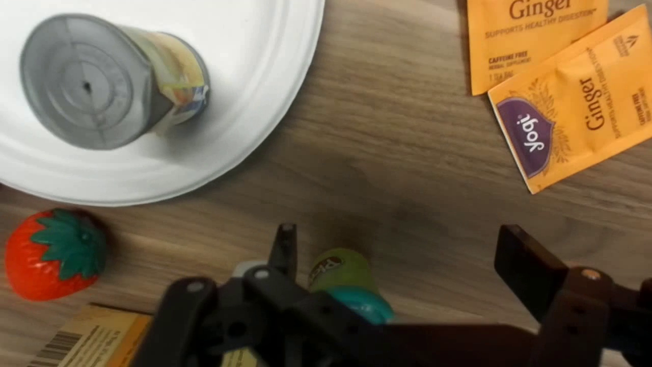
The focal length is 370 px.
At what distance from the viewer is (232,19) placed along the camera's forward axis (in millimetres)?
176

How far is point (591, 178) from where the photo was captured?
207 mm

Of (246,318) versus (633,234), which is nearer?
(246,318)

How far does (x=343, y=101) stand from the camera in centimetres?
19.2

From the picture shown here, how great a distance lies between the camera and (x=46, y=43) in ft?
0.397

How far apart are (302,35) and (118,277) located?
178mm

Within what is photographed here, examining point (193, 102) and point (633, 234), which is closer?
point (193, 102)

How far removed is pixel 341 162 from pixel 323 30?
6.7 centimetres

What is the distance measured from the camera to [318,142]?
19.9 cm

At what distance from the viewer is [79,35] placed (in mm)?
120

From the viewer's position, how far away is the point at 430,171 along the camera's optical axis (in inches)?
8.06

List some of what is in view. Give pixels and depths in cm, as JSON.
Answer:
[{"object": "packets", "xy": [573, 105], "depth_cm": 18.9}, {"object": "plate", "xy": [255, 122], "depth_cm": 17.8}, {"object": "can", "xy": [117, 81], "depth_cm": 12.5}, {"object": "tub", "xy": [342, 270], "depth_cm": 19.0}, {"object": "box", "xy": [104, 339], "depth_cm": 20.6}]

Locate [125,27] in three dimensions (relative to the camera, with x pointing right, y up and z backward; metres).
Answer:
(-0.070, 0.055, -0.130)

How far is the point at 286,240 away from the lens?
5.42 inches

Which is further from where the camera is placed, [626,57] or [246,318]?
[626,57]

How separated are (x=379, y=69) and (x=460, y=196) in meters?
0.083

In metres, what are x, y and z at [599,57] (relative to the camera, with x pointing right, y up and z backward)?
(0.130, 0.062, -0.180)

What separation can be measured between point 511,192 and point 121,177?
0.205 m
